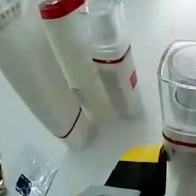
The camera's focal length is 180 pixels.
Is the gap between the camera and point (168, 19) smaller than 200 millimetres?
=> no
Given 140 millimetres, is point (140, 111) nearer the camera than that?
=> no
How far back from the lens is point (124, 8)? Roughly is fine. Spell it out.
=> four hundred twenty-one millimetres
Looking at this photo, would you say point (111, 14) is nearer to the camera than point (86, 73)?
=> yes
